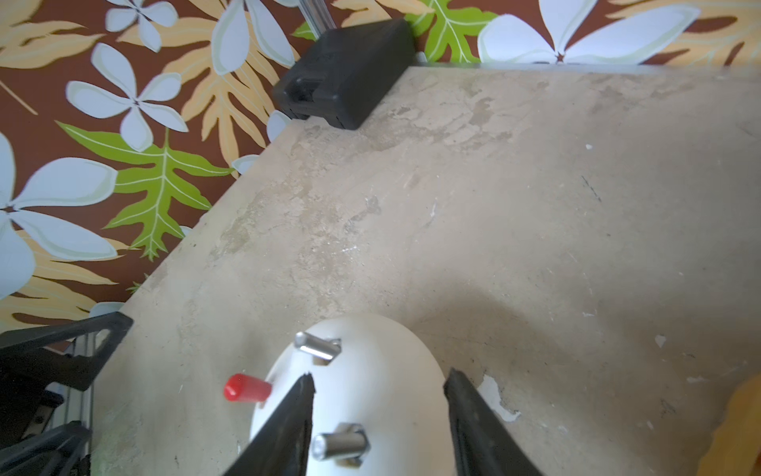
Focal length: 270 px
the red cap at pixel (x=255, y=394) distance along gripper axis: 23 millimetres
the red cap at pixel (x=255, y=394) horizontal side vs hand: left
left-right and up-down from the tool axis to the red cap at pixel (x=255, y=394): left 63 millimetres, down 37 millimetres
